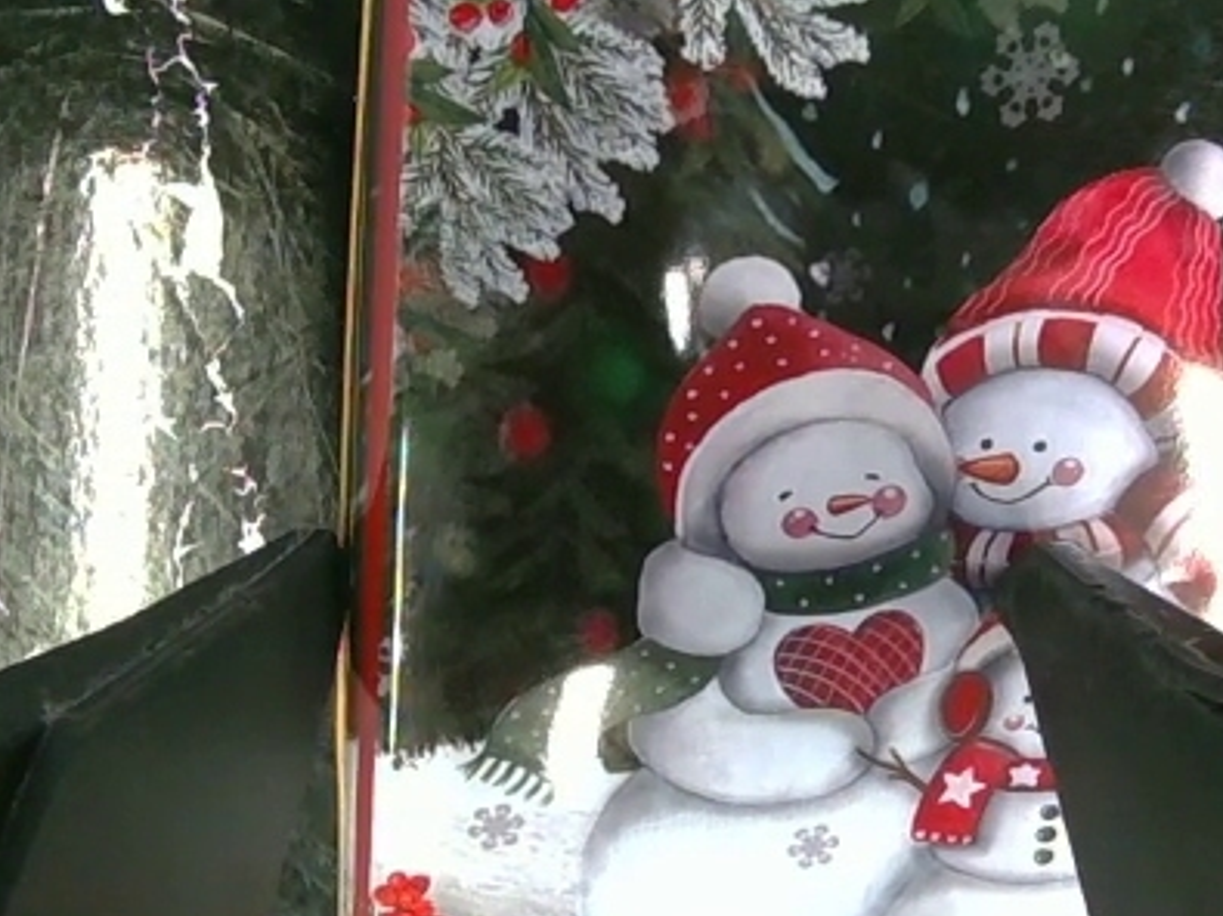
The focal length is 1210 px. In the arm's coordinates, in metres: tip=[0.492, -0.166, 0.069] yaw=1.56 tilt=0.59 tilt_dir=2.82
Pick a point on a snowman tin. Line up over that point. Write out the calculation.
Snowman tin: pixel (871, 208)
Going straight down, the gripper lands at: (679, 579)
Gap right in the image ≈ 0.020 m
Gap up in the image ≈ 0.046 m
Image right, in the arm's axes = (cos(yaw), sin(yaw)) = (cos(1.56), sin(1.56)) = (0.011, 1.000)
Image up, in the arm's axes = (-sin(yaw), cos(yaw)) = (-1.000, 0.011)
Move = gap right × image right + gap up × image up = 0.020 × (0.011, 1.000) + 0.046 × (-1.000, 0.011) = (-0.046, 0.021) m
Target = tip + move = (0.492, -0.166) + (-0.046, 0.021) = (0.446, -0.145) m
Length of the move = √((-0.046)² + 0.021²) = 0.051 m
Lined up before moving (within 0.02 m)? 0.051 ≥ 0.02, so no
